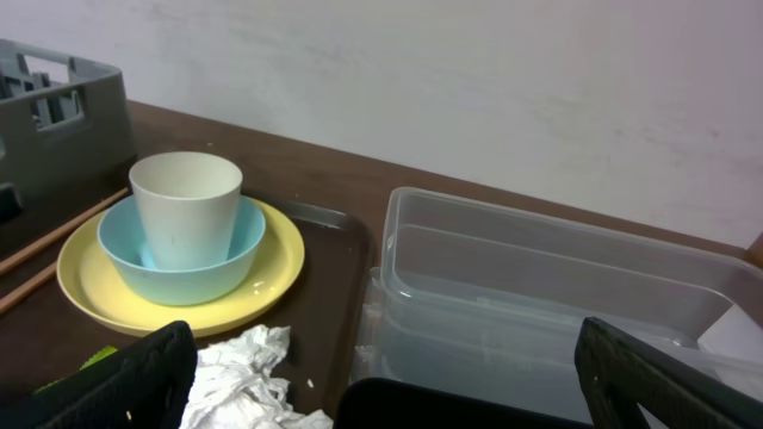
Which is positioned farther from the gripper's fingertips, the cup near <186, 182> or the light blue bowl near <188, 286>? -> cup
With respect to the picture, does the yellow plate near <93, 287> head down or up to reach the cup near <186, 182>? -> up
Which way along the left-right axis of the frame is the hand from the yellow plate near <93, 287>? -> right
